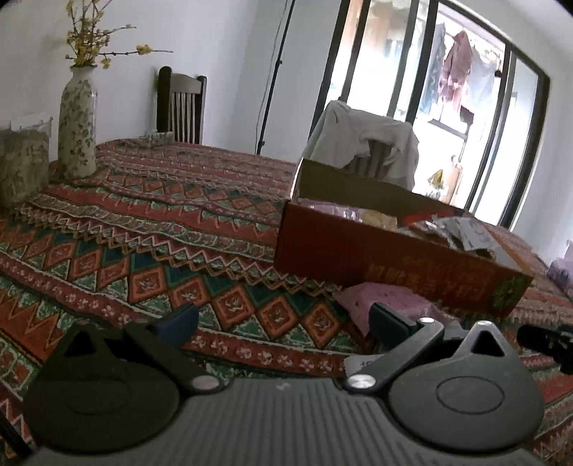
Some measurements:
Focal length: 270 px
Is the spot at pixel (461, 168) more in the foreground than the spot at pixel (154, 428)? Answer in JSON.
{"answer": false}

What's the camera's distance to the spot at pixel (60, 160) (millimetres)? Answer in JSON.
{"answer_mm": 316}

Which is closer to the camera if you compare the spot at pixel (83, 308) and the spot at pixel (317, 79)? Answer in JSON.
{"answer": "spot at pixel (83, 308)"}

How far away does the spot at pixel (280, 310) sit from the point where this was shot (millimetres)? Answer in JSON.
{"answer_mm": 211}

Can you tell how far the spot at pixel (252, 352) is from the camera (millimetres)? Answer in JSON.
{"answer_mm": 169}

